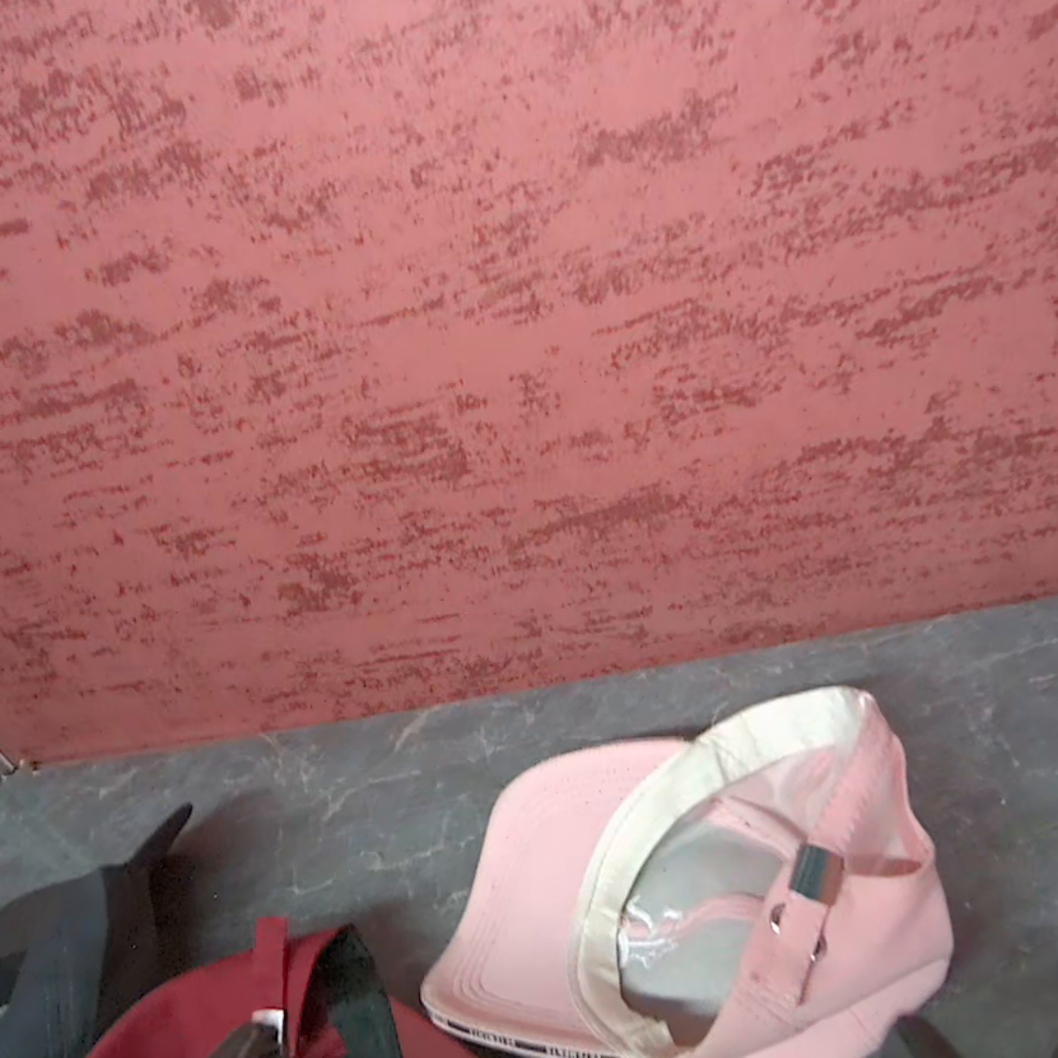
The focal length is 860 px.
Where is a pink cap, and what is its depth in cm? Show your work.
Location: (707, 912)
Edge pixels: (422, 990), (932, 855)
Apparent span = sqrt((932 - 422)^2 + (990 - 855)^2) = 528 px
Actual span: about 26.2 cm
Distance = focal length * actual span / apparent span = 860 * 26.2 / 528 = 42.7 cm
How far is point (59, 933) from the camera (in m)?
0.436
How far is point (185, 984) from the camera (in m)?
0.427
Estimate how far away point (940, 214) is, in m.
0.422
